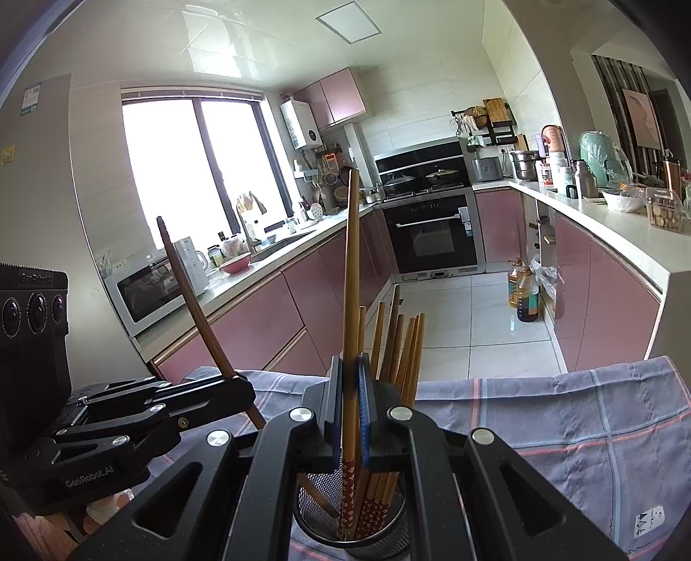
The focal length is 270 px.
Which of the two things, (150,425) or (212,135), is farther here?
(212,135)

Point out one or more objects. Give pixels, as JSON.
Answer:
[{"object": "dark chopstick", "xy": [191, 299]}, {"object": "light wooden chopstick", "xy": [352, 267]}, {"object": "blue-grey checked cloth", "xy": [562, 423]}, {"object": "black mesh utensil cup", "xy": [352, 527]}]

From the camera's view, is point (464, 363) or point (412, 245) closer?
point (464, 363)

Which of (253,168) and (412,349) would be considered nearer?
(412,349)

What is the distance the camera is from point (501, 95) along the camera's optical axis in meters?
1.59

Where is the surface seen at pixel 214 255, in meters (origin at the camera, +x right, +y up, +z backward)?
(-0.790, 0.257, -1.437)

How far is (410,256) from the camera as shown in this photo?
228.4 centimetres

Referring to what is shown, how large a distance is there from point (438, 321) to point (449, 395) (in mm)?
1497

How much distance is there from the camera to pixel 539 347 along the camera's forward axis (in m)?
1.14

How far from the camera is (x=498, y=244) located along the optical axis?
190.0 cm

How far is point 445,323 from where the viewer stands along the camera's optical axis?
5.378ft

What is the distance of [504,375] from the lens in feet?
3.56

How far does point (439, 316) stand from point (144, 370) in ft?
5.53

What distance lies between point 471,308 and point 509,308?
27.8 cm

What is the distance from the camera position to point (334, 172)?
2484mm

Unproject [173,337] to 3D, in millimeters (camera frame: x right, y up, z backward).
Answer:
(-536, -121, -688)

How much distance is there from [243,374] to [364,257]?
1.66 metres

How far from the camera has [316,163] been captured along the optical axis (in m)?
2.35
